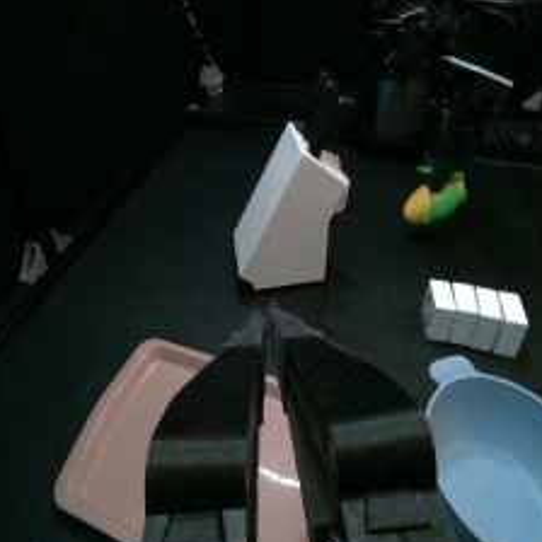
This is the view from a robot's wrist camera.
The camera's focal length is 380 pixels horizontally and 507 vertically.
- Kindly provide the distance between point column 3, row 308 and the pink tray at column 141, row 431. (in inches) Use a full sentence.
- Measured point to point, point column 3, row 308 and the pink tray at column 141, row 431 are 10.0 in apart.
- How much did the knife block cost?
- I can't tell its price from the photo.
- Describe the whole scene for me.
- A black gripper reaches over a dark tabletop set with kitchen items, including a white knife block, a pink tray and a blue bowl-like container with a handle. To the right there is a row of white blocks and a yellow and green toy-like ear of corn. The background is very dark, with a black container of utensils near the back.
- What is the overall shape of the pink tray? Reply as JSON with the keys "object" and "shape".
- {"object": "pink tray", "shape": "rectangular with rounded corners"}
